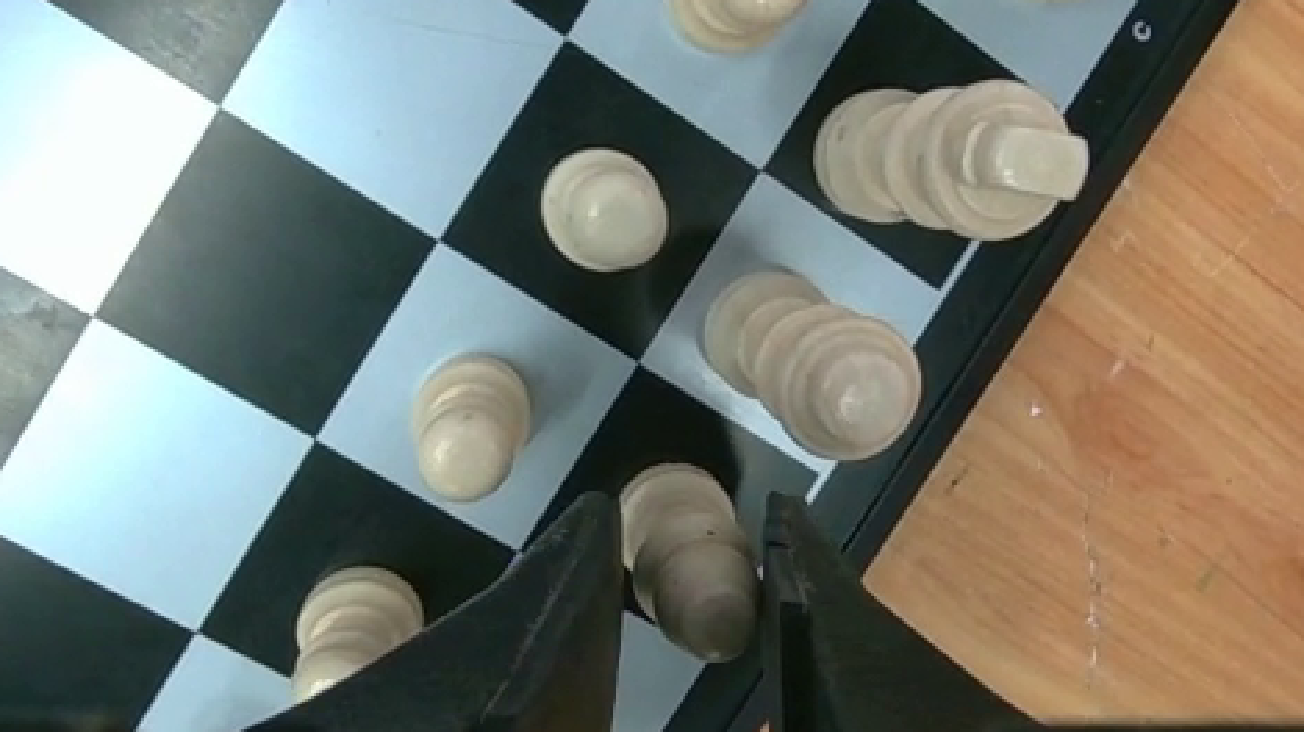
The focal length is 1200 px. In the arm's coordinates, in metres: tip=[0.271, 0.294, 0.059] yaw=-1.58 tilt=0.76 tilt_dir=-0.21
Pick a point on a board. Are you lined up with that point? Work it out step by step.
Board: at (117, 20)
Going straight down, the gripper lands at: (693, 529)
Offset right in the image ≈ -0.070 m
Offset up in the image ≈ 0.062 m
Image right, in the arm's axes = (cos(yaw), sin(yaw)) = (cos(-1.58), sin(-1.58)) = (-0.009, -1.000)
Image up, in the arm's axes = (-sin(yaw), cos(yaw)) = (1.000, -0.009)
Move = offset right × image right + offset up × image up = -0.070 × (-0.009, -1.000) + 0.062 × (1.000, -0.009) = (0.063, 0.069) m
Goal = tip + move = (0.271, 0.294) + (0.063, 0.069) = (0.334, 0.363) m
Distance to move = √(0.063² + 0.069²) = 0.093 m
Lined up (within 0.02 m)? 0.093 ≥ 0.02, so no
